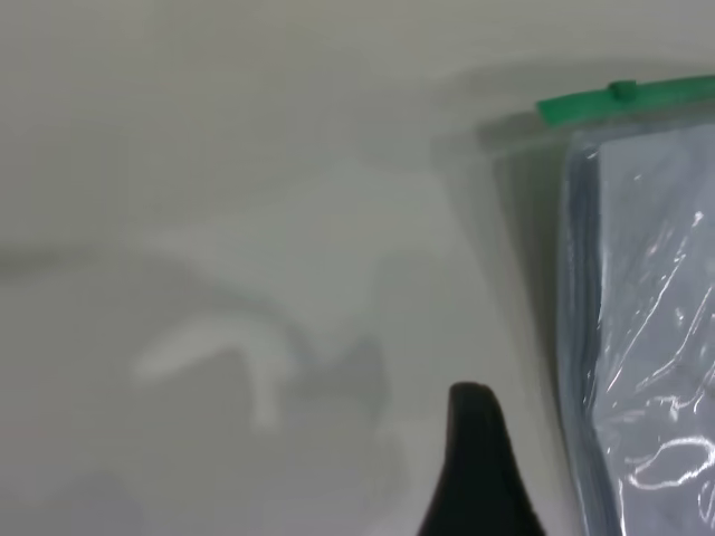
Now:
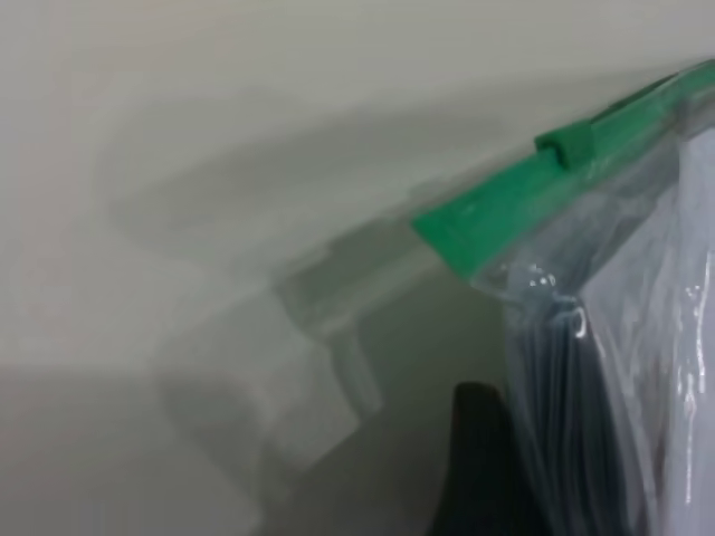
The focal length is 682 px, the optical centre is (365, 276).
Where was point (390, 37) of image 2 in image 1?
[556, 32]
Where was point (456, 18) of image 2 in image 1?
[595, 26]
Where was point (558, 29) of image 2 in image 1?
[658, 39]
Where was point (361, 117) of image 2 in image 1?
[532, 70]
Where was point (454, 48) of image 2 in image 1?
[590, 42]
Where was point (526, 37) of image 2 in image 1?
[635, 41]
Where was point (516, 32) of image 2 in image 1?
[629, 38]
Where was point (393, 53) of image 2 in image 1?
[556, 40]
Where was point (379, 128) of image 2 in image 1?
[539, 76]
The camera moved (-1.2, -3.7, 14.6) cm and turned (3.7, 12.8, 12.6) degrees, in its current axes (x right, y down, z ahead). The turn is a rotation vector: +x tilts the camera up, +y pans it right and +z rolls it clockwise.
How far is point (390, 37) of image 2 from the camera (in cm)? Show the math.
Match in image 1: (556, 32)
Lens distortion: small
Corrected for the turn = (556, 32) rotated by (-3.7, -12.8, -12.6) degrees = (348, 69)
Parallax in x = 348 - 390 = -42 px
Pixels from centre = 348 - 365 = -17 px
Depth = (focal length × move right - pixels from centre × move ahead) / parallax = (682 × (-1.2) - (-17) × 14.6) / (-42) = (-818.4 - (-248.2)) / (-42) = -570.2 / (-42) = 13.6 cm
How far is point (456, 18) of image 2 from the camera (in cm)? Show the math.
Match in image 1: (595, 26)
Lens distortion: small
Corrected for the turn = (595, 26) rotated by (-3.7, -12.8, -12.6) degrees = (382, 58)
Parallax in x = 382 - 456 = -74 px
Pixels from centre = 382 - 365 = 17 px
Depth = (focal length × move right - pixels from centre × move ahead) / parallax = (682 × (-1.2) - 17 × 14.6) / (-74) = (-818.4 - 248.2) / (-74) = -1066.6 / (-74) = 14.4 cm
